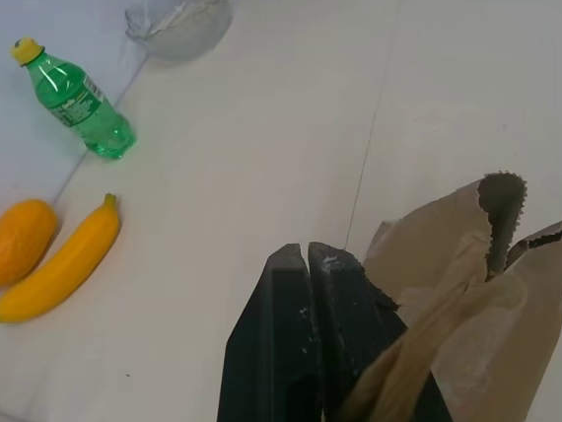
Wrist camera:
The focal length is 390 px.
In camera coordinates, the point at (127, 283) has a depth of 38 cm.
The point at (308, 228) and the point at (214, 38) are 39 cm apart.
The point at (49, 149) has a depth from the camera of 51 cm.
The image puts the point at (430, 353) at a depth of 7 cm.
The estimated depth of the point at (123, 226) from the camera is 43 cm.
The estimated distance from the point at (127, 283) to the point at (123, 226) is 8 cm.
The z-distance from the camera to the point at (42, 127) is 50 cm.
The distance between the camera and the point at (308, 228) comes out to 34 cm.
